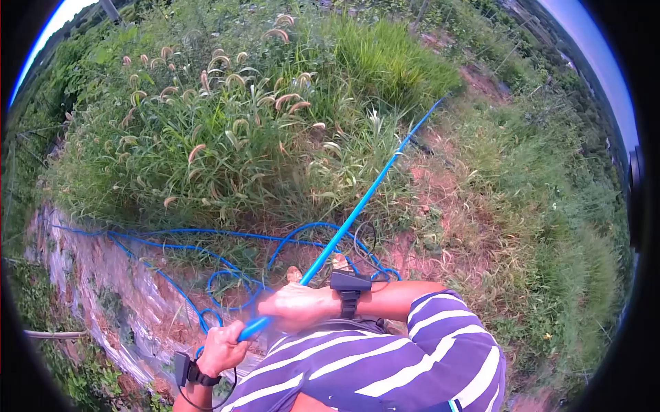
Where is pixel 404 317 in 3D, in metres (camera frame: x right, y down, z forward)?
(0.146, 0.210, 0.313)

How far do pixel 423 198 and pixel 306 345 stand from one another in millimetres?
1548

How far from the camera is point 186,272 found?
1.256 meters

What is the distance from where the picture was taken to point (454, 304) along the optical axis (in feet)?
0.907

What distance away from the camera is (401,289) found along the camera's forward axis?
33.8cm

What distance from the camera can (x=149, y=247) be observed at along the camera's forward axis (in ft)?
4.088

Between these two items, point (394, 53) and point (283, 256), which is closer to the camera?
point (283, 256)

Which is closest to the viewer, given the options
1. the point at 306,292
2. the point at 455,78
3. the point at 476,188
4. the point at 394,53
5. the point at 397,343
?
the point at 397,343

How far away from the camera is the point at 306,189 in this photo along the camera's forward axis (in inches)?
50.89

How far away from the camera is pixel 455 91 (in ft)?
9.041

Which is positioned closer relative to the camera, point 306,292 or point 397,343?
point 397,343

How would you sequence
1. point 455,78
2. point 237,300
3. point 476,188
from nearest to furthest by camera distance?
point 237,300, point 476,188, point 455,78

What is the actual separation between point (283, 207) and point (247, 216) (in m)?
0.290

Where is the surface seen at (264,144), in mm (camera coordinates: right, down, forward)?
(-305, -291, 1090)

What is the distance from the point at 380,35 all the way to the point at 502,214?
8.330 ft

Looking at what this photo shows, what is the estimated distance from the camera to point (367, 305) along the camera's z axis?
0.335m

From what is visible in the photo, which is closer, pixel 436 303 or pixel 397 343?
pixel 397 343

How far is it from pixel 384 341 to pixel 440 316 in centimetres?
9.3

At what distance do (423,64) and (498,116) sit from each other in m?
1.339

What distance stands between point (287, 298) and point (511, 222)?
1.921 metres

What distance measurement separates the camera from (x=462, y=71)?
11.816ft

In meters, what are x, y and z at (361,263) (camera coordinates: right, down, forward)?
(0.261, 0.428, 1.332)

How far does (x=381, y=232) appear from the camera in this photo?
1370 millimetres
